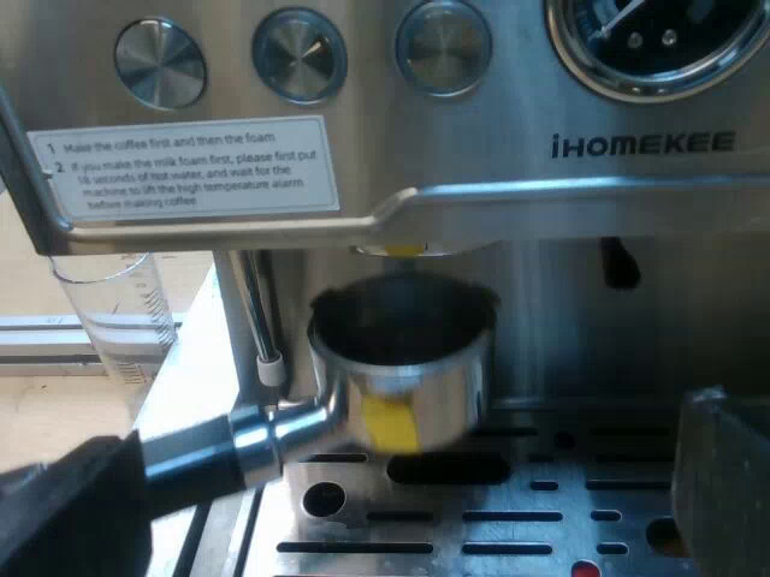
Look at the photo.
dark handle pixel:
<193, 465>
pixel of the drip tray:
<505, 517>
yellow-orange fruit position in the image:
Not in the image
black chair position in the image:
Not in frame
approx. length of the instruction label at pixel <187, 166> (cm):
7
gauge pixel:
<657, 36>
